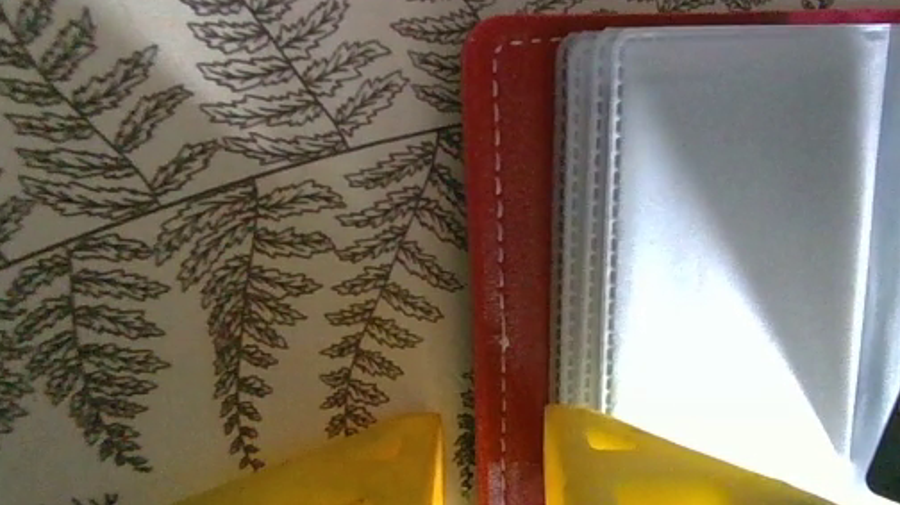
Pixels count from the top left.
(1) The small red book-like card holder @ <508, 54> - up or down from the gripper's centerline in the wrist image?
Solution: Up
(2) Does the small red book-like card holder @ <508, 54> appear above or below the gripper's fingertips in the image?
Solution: Above
